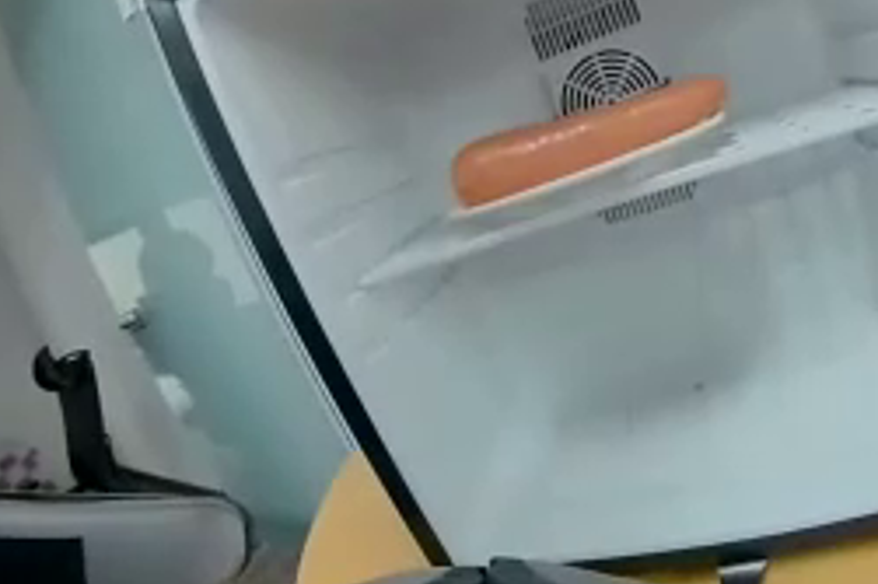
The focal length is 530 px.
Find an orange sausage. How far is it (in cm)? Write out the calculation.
Location: (505, 166)
Endpoints: (455, 181), (724, 91)
Size in the image = sqrt((724 - 455)^2 + (181 - 91)^2) = 284 px
Real size ≈ 16.8 cm
Distance from the camera = focal length * real size / size in the image = 530 * 16.8 / 284 = 31.4 cm
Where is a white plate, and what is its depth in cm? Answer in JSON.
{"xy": [627, 166], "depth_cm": 28.3}
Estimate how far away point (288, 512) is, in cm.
180.5
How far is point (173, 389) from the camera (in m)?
1.75
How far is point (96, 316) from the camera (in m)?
1.77
